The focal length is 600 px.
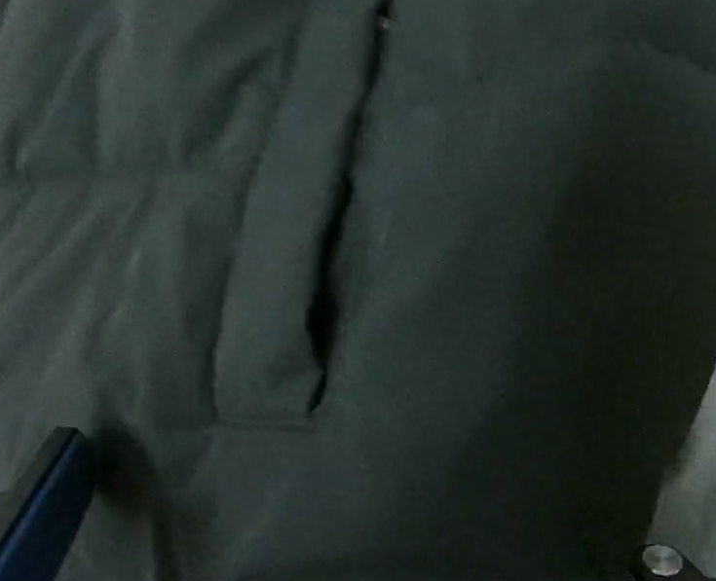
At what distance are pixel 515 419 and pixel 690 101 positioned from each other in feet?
0.17

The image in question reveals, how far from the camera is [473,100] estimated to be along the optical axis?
87mm

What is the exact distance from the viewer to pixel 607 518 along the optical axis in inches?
3.10

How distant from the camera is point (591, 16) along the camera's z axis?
0.08 m

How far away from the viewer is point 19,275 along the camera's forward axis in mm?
159

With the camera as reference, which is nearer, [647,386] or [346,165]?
[647,386]

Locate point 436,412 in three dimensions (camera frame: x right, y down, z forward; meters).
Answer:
(0.011, 0.017, 0.082)

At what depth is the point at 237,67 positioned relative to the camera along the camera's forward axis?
126 mm

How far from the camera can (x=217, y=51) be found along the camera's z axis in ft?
0.42

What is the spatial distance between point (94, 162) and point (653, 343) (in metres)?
0.14

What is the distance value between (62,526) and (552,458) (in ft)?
0.29

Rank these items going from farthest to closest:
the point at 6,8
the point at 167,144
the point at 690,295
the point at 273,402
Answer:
the point at 6,8
the point at 167,144
the point at 273,402
the point at 690,295

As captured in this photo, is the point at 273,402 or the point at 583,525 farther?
the point at 273,402

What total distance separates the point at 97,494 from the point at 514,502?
0.09m

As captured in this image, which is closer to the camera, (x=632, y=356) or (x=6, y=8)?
(x=632, y=356)

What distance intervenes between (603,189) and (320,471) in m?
0.06

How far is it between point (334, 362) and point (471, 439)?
0.089ft

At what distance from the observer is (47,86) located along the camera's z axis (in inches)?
6.87

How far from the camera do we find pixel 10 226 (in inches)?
6.83

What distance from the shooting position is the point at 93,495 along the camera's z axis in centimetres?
11.7

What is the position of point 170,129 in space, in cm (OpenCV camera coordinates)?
(-4.3, -3.8, 13.3)

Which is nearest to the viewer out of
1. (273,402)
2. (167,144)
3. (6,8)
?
(273,402)

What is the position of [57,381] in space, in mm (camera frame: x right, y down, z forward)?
(-73, 23, 134)
